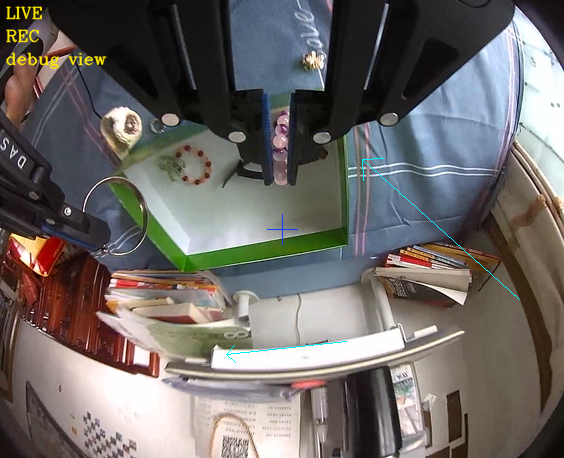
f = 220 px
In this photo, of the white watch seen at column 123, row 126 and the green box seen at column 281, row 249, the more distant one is the green box.
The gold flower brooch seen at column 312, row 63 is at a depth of 7.1 inches.
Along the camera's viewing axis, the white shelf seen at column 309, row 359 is 8.8 inches out.
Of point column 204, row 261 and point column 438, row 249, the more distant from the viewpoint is point column 438, row 249.
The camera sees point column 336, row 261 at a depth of 18.2 inches.
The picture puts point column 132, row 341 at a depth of 16.3 inches.
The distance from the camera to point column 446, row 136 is 9.4 inches.
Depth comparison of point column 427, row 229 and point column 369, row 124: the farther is point column 427, row 229.
